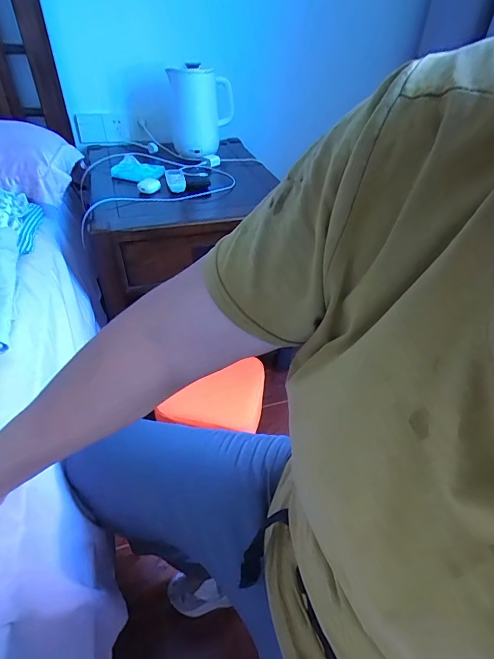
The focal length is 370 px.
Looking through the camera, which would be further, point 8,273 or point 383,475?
point 8,273

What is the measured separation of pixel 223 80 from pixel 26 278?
0.765 m

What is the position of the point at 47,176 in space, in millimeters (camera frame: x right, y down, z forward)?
(-480, -367, 897)

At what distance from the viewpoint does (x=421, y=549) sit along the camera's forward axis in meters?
0.193

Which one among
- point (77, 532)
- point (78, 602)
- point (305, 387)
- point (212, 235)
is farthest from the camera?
point (212, 235)

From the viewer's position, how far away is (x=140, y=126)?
4.189 ft

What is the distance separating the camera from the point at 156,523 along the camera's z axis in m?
0.495

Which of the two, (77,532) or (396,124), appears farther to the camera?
(77,532)

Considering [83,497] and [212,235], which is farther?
[212,235]

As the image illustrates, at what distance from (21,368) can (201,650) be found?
2.231 ft

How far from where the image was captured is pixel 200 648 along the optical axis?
772 mm

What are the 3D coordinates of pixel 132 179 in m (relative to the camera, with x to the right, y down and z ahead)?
(-0.319, -0.419, 1.046)

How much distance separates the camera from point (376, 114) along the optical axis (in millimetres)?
196

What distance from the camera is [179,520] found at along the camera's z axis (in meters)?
0.483

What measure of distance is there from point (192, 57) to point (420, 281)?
1075 millimetres

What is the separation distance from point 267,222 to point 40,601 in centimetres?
46.0

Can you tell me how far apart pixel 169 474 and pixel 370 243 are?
419mm

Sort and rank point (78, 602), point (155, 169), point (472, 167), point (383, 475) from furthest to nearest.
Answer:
point (155, 169) → point (78, 602) → point (383, 475) → point (472, 167)

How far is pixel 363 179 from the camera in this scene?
0.664ft

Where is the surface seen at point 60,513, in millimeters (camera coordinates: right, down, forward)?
(-249, 246, 501)

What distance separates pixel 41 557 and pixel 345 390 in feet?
1.409

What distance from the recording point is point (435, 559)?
7.43 inches

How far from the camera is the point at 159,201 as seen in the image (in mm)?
983
